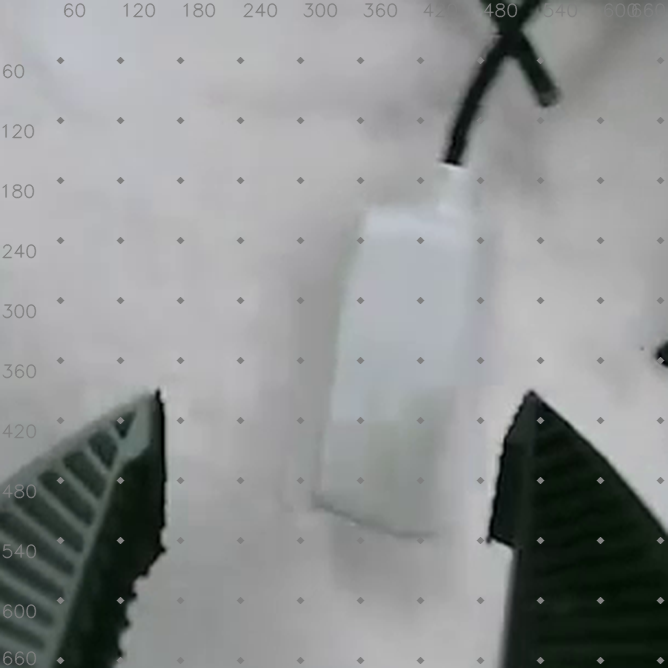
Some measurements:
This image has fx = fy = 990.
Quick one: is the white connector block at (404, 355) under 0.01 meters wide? no
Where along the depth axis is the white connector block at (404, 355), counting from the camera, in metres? 0.167
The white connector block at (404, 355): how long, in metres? 0.063
